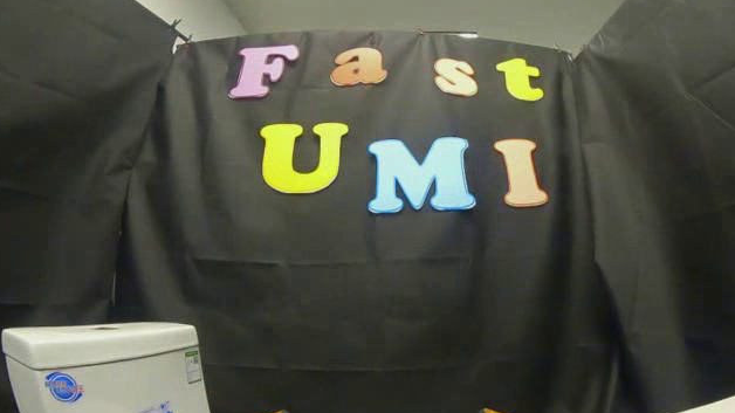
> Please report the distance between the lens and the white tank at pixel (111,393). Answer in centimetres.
37.1 cm or so.
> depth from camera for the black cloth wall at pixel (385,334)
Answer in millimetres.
The black cloth wall at pixel (385,334) sits about 1193 mm away.
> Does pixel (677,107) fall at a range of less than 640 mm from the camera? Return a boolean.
False
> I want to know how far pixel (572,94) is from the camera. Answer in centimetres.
Its depth is about 154.3 cm.
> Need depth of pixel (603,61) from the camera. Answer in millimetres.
Somewhere near 1376 mm.
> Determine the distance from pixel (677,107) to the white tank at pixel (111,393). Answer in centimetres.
Straight line: 160.1 cm.
